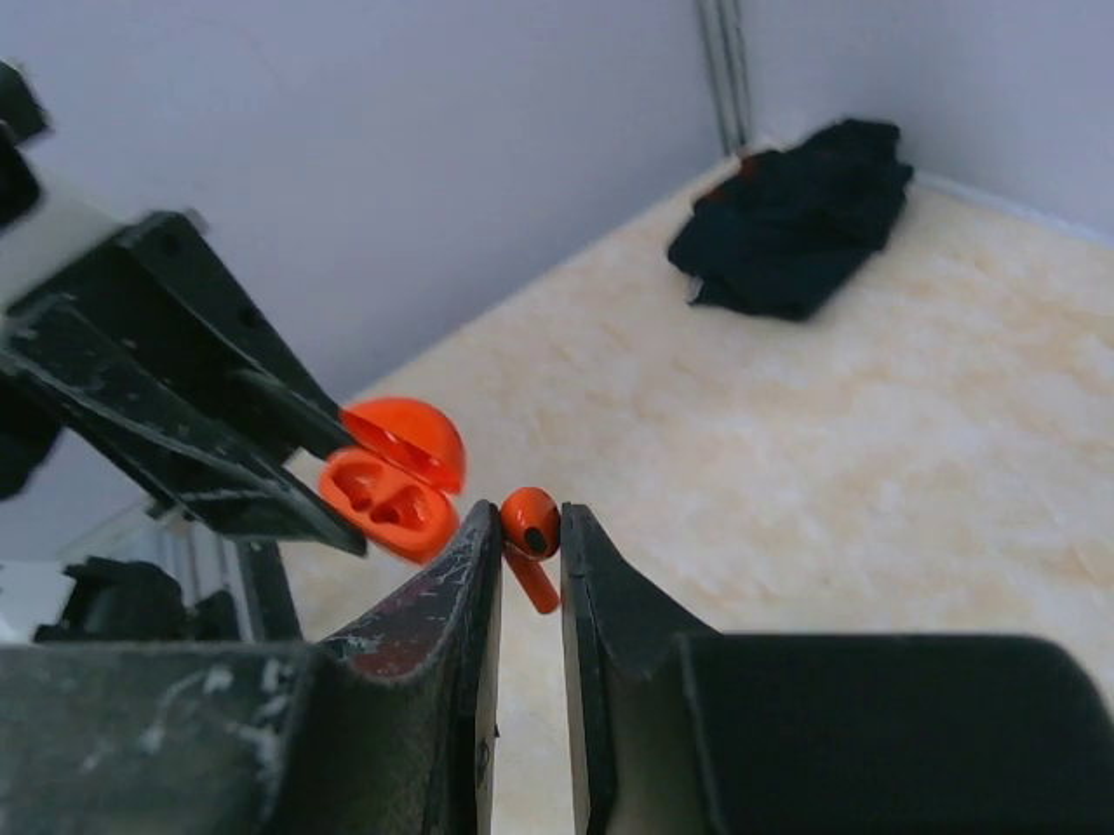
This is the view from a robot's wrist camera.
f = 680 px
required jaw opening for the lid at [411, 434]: 22 mm
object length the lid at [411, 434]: 38 mm
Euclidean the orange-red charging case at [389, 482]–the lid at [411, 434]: 17 mm
